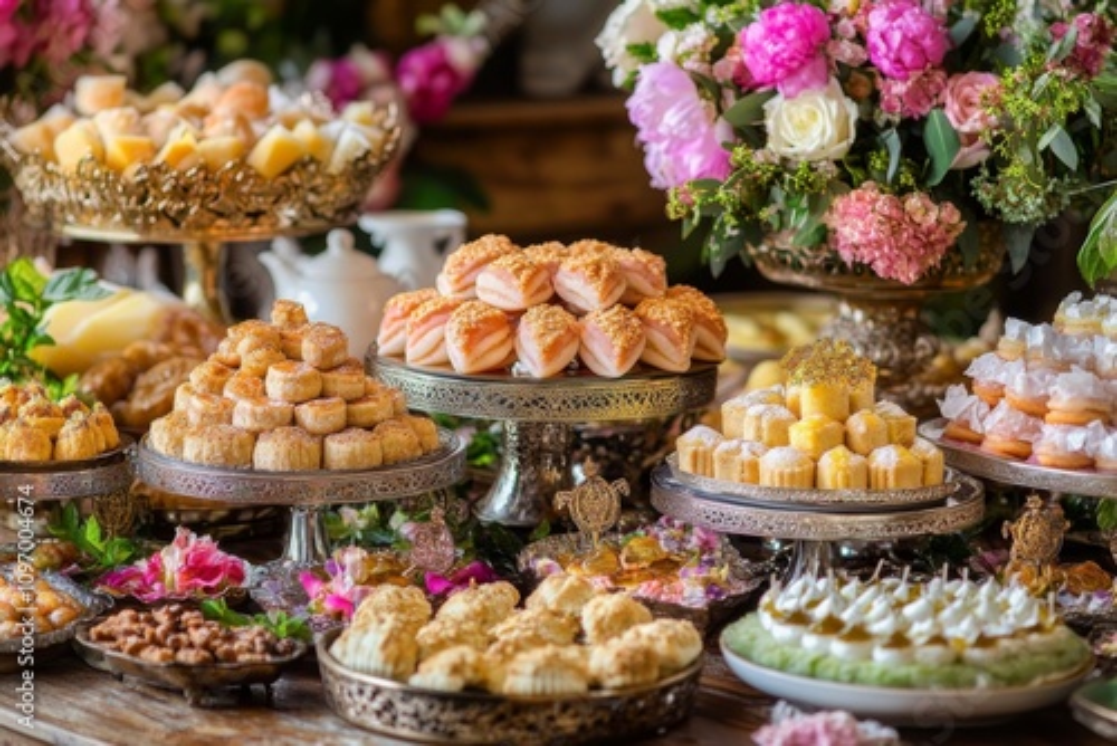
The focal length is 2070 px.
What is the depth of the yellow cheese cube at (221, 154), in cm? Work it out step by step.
Opposite edges: (196, 150), (245, 150)
Physical size ≈ 7.1 cm
Size in the image = 245 - 196 = 49 px
Depth = focal length · physical size / size in the image = 2070 · 7.1 / 49 = 299.9 cm
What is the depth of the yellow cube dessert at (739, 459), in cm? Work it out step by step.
Opposite edges: (713, 452), (765, 452)
Physical size ≈ 5.6 cm
Size in the image = 765 - 713 = 52 px
Depth = focal length · physical size / size in the image = 2070 · 5.6 / 52 = 222.9 cm
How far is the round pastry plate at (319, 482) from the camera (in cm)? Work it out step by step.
Opposite edges: (135, 474), (464, 468)
Physical size ≈ 35.8 cm
Size in the image = √((464 - 135)² + (474 - 468)²) = 329 px
Depth = focal length · physical size / size in the image = 2070 · 35.8 / 329 = 225.2 cm
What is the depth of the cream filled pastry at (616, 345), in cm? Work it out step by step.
Opposite edges: (616, 304), (615, 377)
Physical size ≈ 8.6 cm
Size in the image = √((616 - 615)² + (377 - 304)²) = 73 px
Depth = focal length · physical size / size in the image = 2070 · 8.6 / 73 = 243.9 cm
